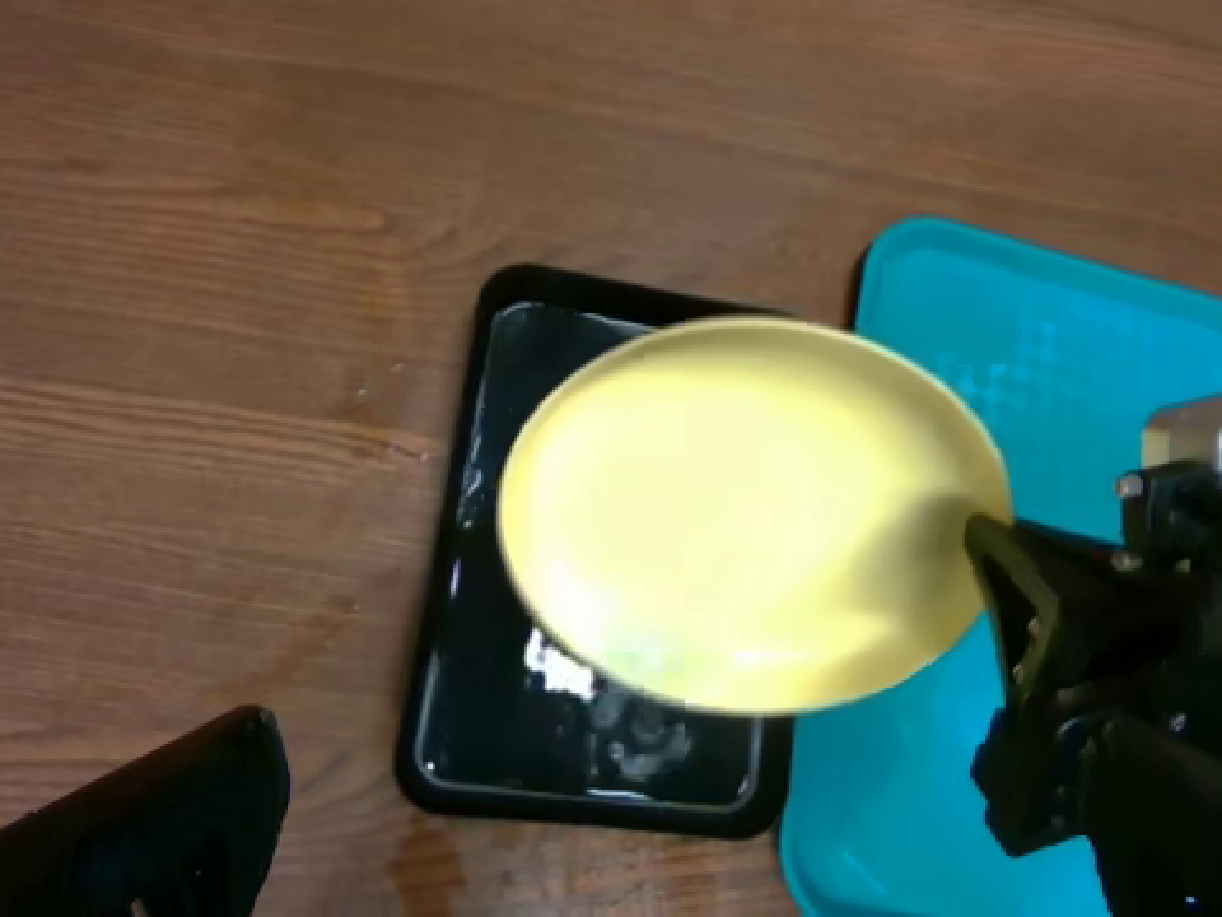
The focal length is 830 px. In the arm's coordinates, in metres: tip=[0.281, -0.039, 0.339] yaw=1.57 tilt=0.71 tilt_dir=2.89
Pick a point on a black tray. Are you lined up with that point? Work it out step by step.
Black tray: at (596, 762)
Where the gripper would land, going straight down: (542, 673)
Error right in the picture ≈ 0.030 m
Error up in the picture ≈ -0.044 m
Picture right, in the arm's axes = (cos(yaw), sin(yaw)) = (cos(1.57), sin(1.57)) = (0.001, 1.000)
Picture up, in the arm's axes = (-sin(yaw), cos(yaw)) = (-1.000, 0.001)
Move = error right · picture right + error up · picture up = 0.030 · (0.001, 1.000) + (-0.044) · (-1.000, 0.001) = (0.044, 0.030) m
Goal = tip + move = (0.281, -0.039) + (0.044, 0.030) = (0.325, -0.009) m
Length of the move = √(0.044² + 0.030²) = 0.053 m
Lined up (within 0.02 m)? 0.053 ≥ 0.02, so no
